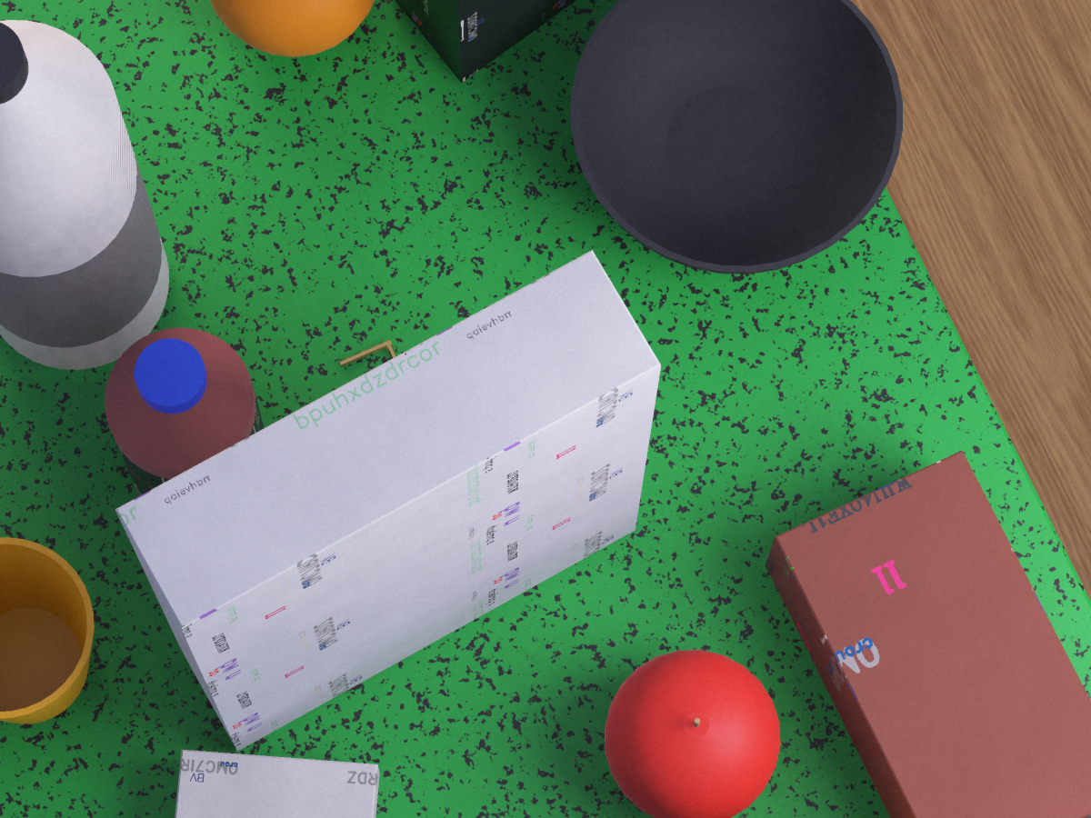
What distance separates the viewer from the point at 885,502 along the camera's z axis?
1.64 m

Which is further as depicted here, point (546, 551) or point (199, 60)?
point (199, 60)

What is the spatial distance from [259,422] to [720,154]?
0.873ft

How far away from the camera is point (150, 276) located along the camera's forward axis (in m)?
1.67

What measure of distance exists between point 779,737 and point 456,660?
0.16m

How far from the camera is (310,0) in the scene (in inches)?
66.77

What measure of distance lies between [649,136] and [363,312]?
0.16 meters

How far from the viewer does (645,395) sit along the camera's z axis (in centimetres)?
145.1

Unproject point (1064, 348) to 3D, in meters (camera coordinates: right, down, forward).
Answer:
(0.350, -0.041, 2.481)

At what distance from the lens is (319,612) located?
1494 mm

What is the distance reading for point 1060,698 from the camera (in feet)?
5.32

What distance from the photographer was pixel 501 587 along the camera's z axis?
1656 mm

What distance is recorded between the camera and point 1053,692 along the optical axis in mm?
1623

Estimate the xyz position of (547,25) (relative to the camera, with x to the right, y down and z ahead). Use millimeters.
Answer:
(1, -184, 1765)

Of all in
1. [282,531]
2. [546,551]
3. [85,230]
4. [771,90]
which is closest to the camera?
[282,531]

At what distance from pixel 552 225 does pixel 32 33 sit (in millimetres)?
334

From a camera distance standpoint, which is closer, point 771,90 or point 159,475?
point 159,475
